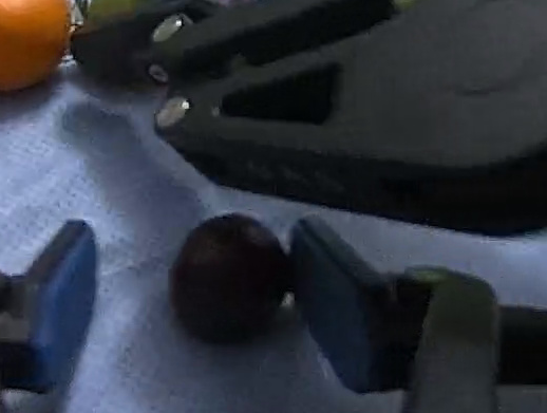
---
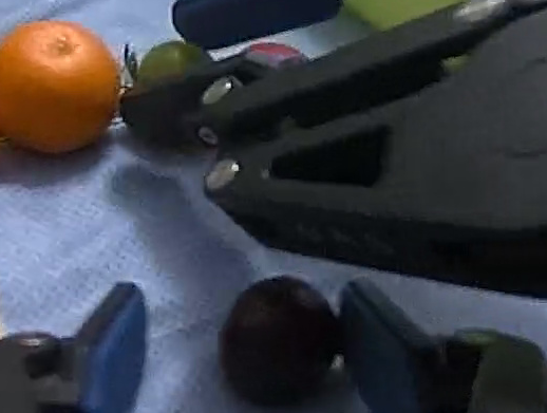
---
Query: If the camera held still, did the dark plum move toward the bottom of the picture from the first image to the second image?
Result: yes
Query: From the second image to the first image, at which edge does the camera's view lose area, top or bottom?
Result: top
